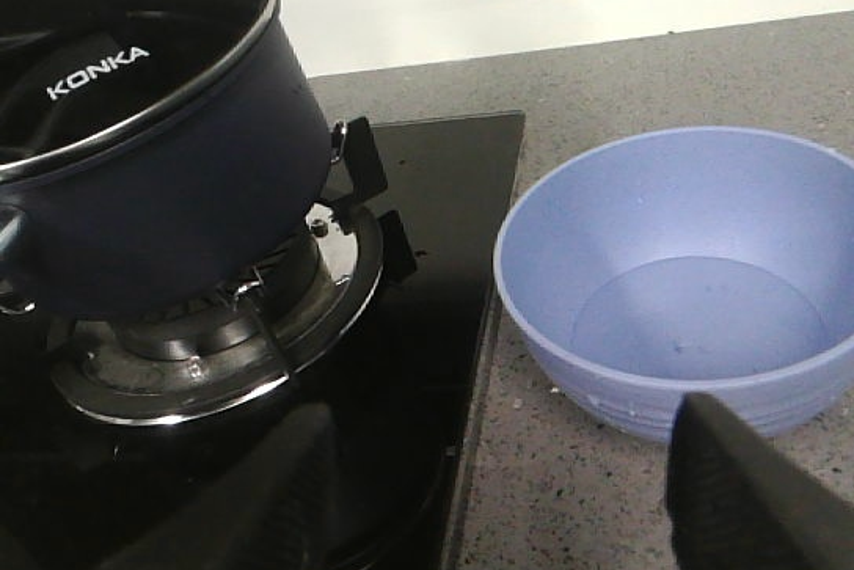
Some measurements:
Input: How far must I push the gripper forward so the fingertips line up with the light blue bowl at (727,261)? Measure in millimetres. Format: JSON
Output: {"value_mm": 243}
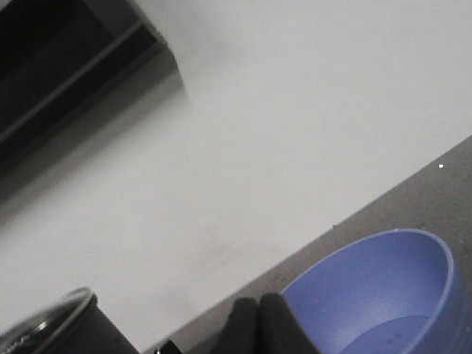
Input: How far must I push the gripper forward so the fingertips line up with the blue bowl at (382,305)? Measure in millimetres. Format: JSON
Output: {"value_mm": 201}
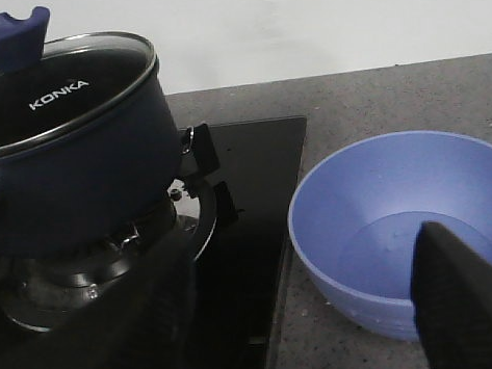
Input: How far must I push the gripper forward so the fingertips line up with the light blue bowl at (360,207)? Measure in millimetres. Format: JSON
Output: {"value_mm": 238}
